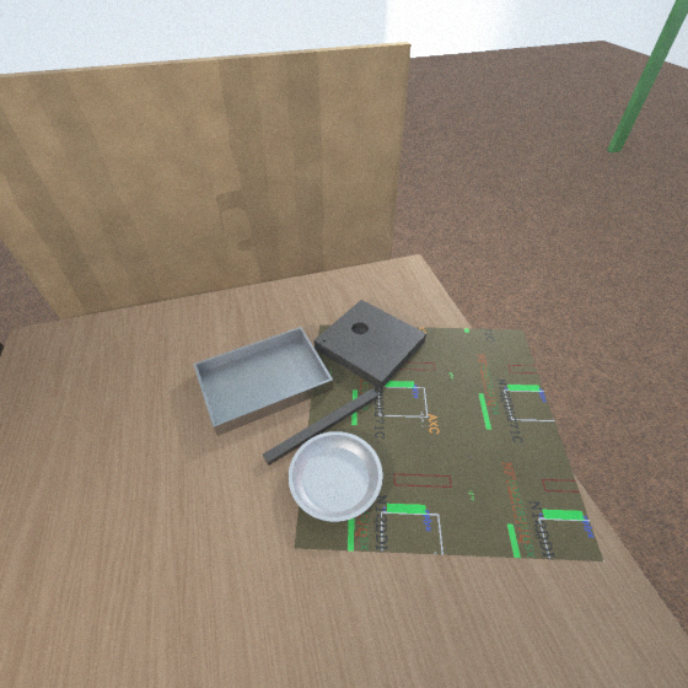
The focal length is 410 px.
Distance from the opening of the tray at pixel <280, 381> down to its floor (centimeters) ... 2.1cm
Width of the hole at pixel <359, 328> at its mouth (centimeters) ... 2.8cm
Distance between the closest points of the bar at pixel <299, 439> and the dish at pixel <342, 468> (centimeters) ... 0.9cm
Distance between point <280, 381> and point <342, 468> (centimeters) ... 16.9cm
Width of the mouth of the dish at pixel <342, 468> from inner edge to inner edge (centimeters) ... 10.7cm
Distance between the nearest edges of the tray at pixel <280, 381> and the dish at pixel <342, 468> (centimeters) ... 7.0cm
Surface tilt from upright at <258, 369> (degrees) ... 90 degrees
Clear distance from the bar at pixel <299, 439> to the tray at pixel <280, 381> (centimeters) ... 3.8cm
